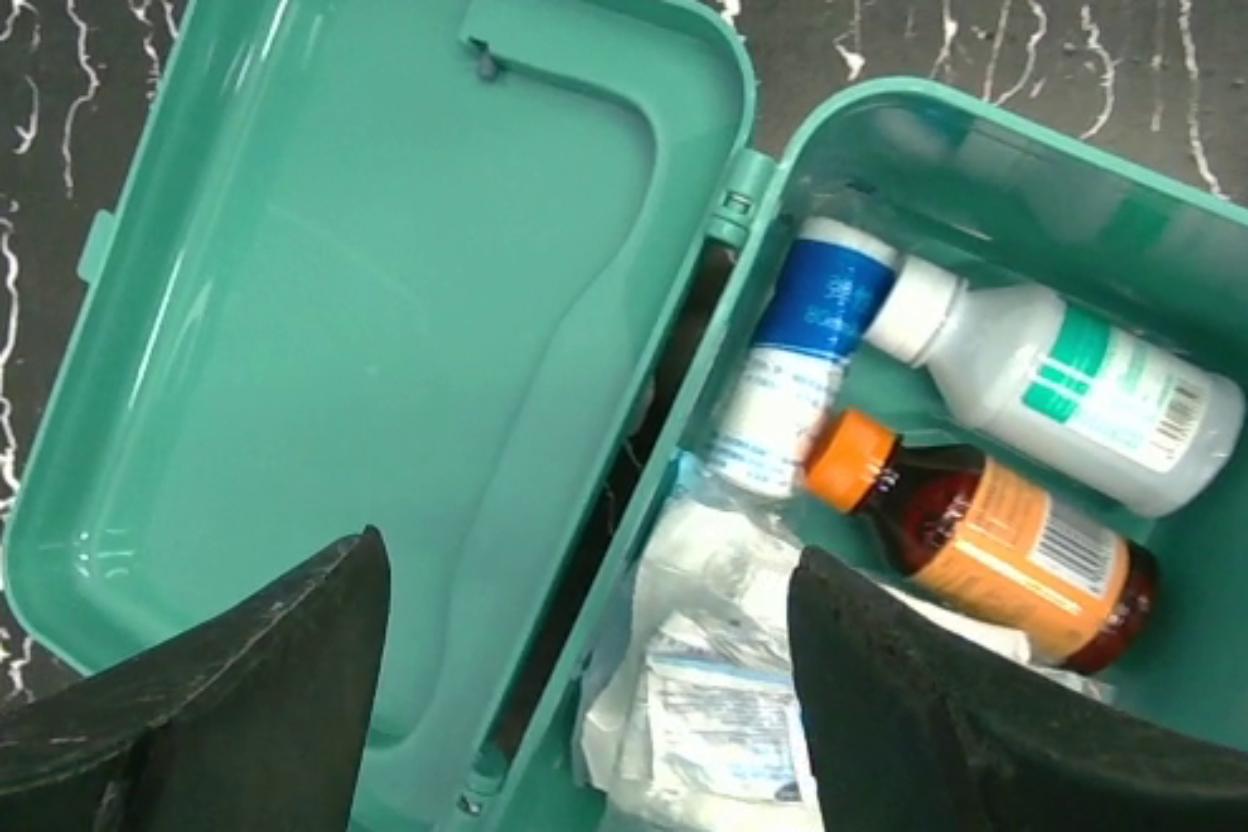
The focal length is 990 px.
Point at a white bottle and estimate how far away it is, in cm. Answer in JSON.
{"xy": [1029, 366], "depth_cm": 26.9}
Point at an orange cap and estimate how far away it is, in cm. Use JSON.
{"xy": [850, 452], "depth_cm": 28.7}
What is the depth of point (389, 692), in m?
0.263
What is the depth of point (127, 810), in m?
0.069
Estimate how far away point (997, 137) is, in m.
0.200
